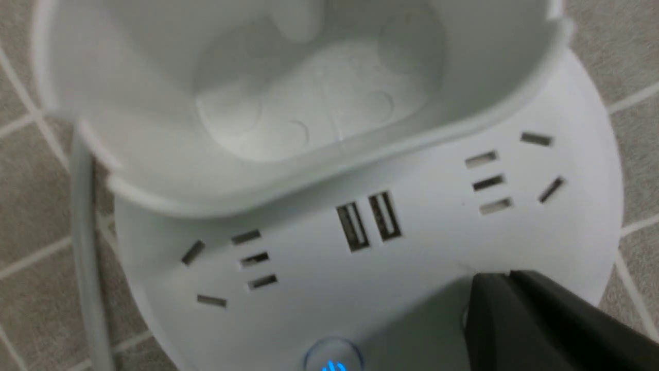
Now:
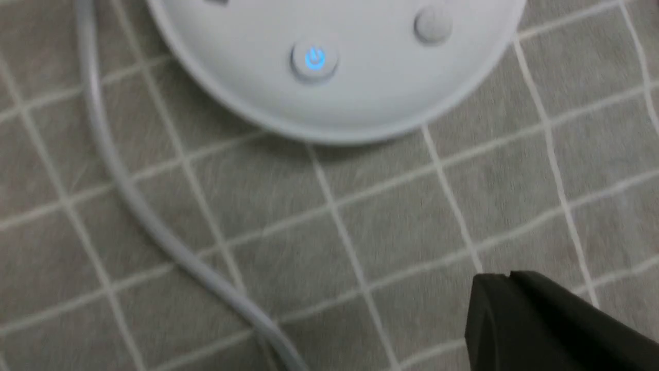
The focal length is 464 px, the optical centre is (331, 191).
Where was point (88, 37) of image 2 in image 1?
[100, 312]
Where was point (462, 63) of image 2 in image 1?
hidden
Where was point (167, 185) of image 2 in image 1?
out of view
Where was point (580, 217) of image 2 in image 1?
out of view
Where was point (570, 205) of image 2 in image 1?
out of view
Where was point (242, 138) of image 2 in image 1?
out of view
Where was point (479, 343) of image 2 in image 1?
on the gripper
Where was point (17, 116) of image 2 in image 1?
out of view
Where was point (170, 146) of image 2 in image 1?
out of view
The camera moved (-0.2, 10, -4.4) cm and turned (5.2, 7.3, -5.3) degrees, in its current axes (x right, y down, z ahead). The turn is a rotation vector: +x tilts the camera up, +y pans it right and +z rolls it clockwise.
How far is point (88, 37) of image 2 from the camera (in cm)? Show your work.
In image 1: (100, 312)
Lens distortion: small
With the camera's turn undone = (100, 312) rotated by (-5.2, -7.3, 5.3) degrees = (-1, 342)
Shift in y = 342 - 37 = 305 px
Pixels from centre = 342 - 191 = 151 px
Depth = (focal length · move down - pixels from centre · move ahead) / shift = (464 · 10 - 151 · (-4.4)) / 305 = (4640 - (-664.4)) / 305 = 5304.4 / 305 = 17.4 cm
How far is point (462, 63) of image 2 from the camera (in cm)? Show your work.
In image 1: hidden, so can't triangulate
Depth by eye ≈ 17.0 cm
